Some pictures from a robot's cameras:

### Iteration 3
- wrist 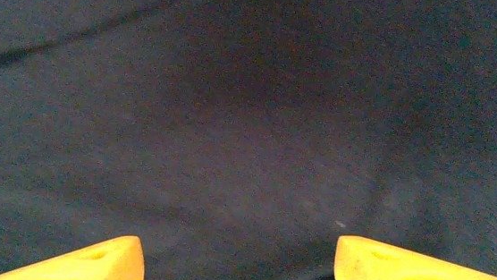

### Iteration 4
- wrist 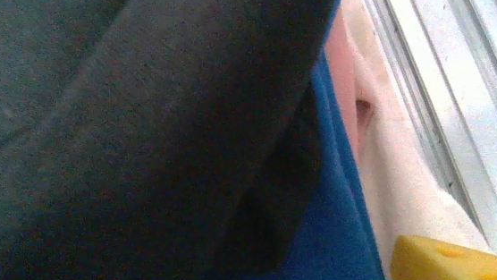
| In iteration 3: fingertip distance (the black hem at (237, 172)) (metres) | 0.052 |
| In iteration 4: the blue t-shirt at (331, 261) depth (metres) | 0.087 |
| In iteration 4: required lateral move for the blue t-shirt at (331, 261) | right |
